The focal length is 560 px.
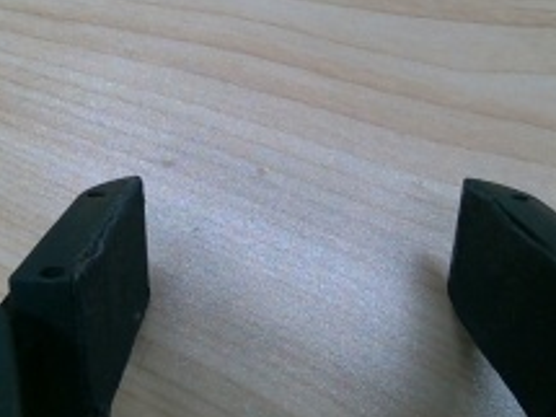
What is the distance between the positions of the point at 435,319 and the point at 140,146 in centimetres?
7.0

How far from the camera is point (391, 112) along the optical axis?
0.128 m

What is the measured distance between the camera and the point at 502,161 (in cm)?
12.3

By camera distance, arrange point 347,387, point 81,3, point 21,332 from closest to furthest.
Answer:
1. point 21,332
2. point 347,387
3. point 81,3

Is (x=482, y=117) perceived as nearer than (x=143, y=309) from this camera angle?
No

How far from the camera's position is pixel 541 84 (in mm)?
134

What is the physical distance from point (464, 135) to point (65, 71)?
0.306 feet

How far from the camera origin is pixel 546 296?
71mm

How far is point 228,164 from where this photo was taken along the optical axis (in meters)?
0.120

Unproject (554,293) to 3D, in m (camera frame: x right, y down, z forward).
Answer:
(0.033, 0.010, 0.069)

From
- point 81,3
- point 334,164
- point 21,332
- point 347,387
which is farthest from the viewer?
point 81,3

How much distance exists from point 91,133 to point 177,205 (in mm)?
27

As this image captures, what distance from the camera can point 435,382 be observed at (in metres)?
0.100

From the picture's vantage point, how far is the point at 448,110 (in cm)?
12.9

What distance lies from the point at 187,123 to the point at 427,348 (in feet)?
0.224

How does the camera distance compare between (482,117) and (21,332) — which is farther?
(482,117)

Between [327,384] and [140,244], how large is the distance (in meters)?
0.041

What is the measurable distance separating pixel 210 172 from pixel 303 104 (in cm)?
2.7

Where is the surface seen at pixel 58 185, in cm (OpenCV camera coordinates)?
(-4.6, -0.5, 11.6)

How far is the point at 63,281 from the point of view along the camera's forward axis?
6.3 centimetres

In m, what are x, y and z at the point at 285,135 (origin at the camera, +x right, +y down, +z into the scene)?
(0.002, -0.016, 0.124)

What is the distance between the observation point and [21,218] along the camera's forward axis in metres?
0.112
